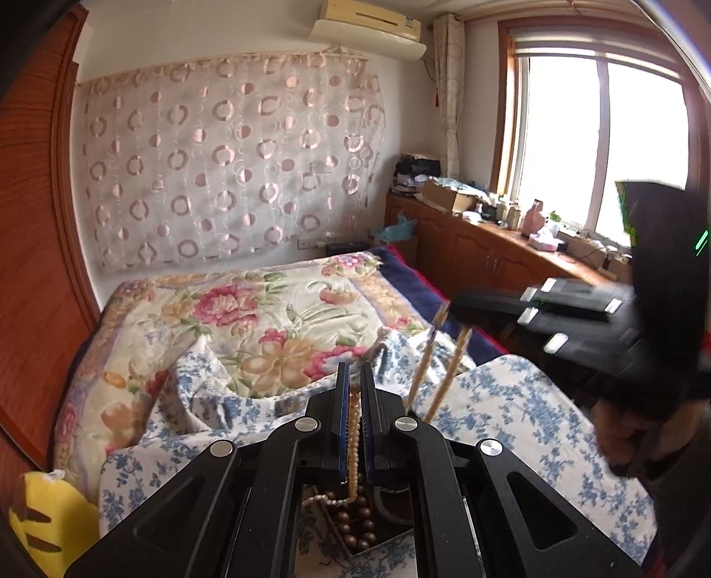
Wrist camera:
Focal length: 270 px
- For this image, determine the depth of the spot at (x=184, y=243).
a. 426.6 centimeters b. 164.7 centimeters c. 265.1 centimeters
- b
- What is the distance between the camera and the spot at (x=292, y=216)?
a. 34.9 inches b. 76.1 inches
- b
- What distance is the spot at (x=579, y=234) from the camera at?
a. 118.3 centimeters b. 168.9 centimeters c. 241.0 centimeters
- a
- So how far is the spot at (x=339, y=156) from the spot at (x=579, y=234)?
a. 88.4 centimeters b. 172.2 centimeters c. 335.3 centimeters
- b
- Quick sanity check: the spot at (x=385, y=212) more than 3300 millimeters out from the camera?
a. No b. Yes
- a
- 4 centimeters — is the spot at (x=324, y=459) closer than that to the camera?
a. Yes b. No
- b
